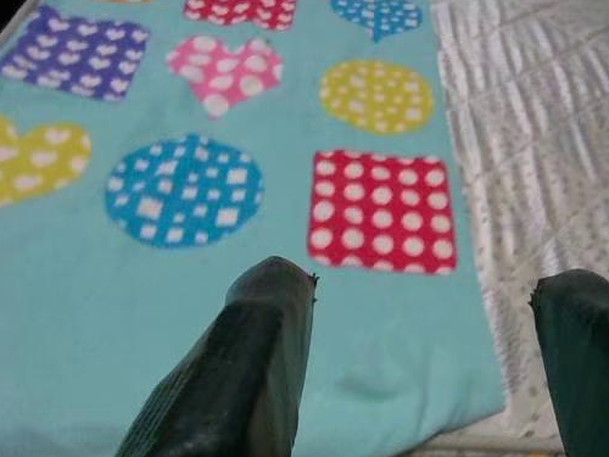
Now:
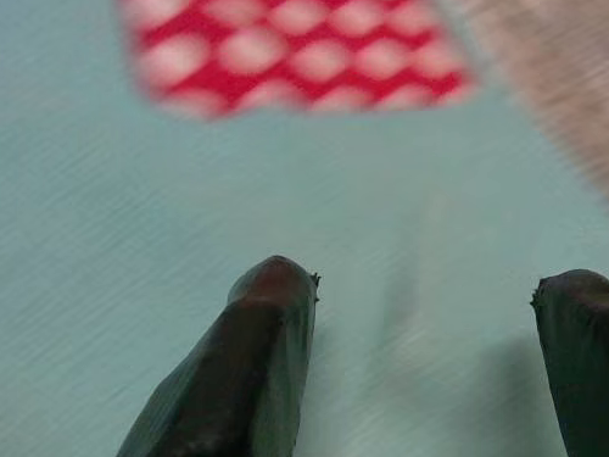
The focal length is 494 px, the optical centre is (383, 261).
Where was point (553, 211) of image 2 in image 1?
[450, 327]
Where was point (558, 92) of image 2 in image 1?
[498, 273]
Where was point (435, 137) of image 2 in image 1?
[417, 286]
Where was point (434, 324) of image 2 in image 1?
[377, 351]
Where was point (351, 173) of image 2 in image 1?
[375, 295]
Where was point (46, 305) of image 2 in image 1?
hidden
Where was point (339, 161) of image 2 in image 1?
[373, 290]
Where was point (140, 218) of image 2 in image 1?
hidden
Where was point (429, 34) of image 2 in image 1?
[442, 237]
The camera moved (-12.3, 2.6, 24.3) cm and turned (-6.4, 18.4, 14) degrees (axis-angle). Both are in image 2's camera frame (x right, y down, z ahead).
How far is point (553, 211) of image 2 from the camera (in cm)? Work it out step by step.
In image 1: (450, 327)
Lens distortion: small
Without the rotation = (450, 327) rotated by (6.4, -18.4, -14) degrees = (299, 273)
Disparity in x = 299 - 553 = -254 px
Pixels from centre = 299 - 383 = -84 px
Depth = (focal length * move right - pixels from centre * move ahead) / disparity = (494 * (-12.3) - (-84) * 24.3) / (-254) = (-6076.2 - (-2041.2)) / (-254) = -4035 / (-254) = 15.9 cm
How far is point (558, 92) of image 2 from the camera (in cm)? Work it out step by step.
In image 1: (498, 273)
Lens distortion: small
Without the rotation = (498, 273) rotated by (6.4, -18.4, -14) degrees = (332, 210)
Disparity in x = 332 - 558 = -226 px
Pixels from centre = 332 - 383 = -51 px
Depth = (focal length * move right - pixels from centre * move ahead) / disparity = (494 * (-12.3) - (-51) * 24.3) / (-226) = (-6076.2 - (-1239.3)) / (-226) = -4836.9 / (-226) = 21.4 cm
